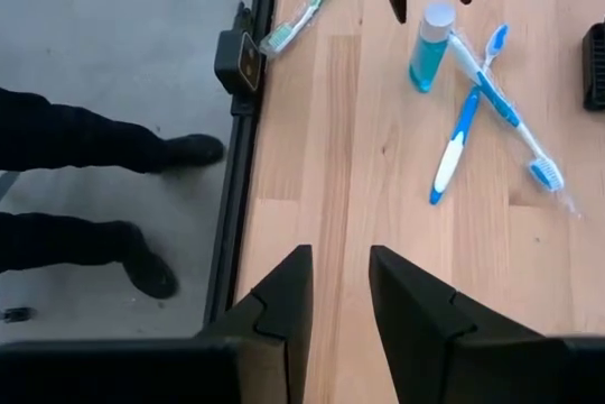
The forward offset of the blue bottle from the gripper's fingertips along the gripper's axis is 20cm.
Looking down the gripper's axis, the fingertips are behind the blue-white toothbrush near x=495, y=44 by 28cm.
Lining the jaws up with the blue bottle requires a translation of 8cm to the right and 9cm up.
Measured in the wrist cam image, the blue-white toothbrush near x=495, y=44's vertical distance from the end effector's aim line is 7cm up.
The lateral move that lines the hand up with the blue-white toothbrush near x=495, y=44 is 16cm to the right.
